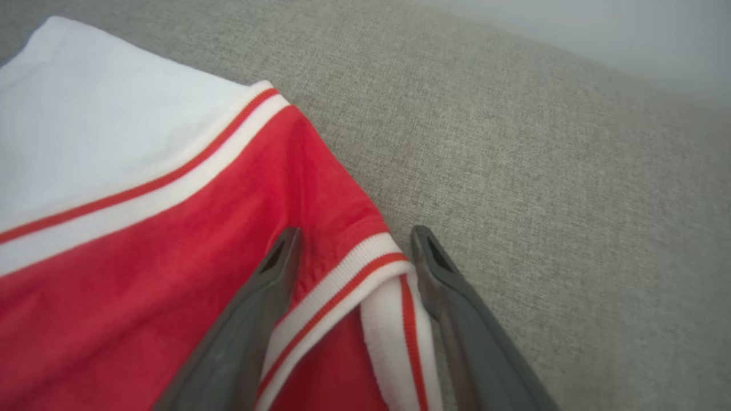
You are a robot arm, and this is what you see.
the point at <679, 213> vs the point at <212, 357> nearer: point at <212, 357>
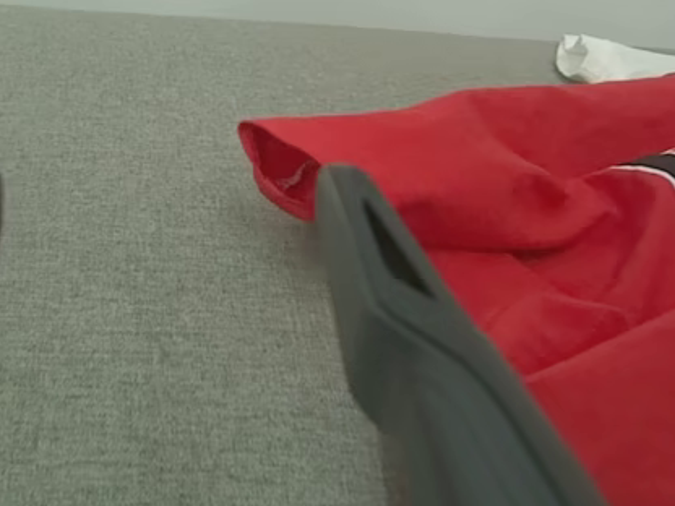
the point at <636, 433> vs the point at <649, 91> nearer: point at <636, 433>
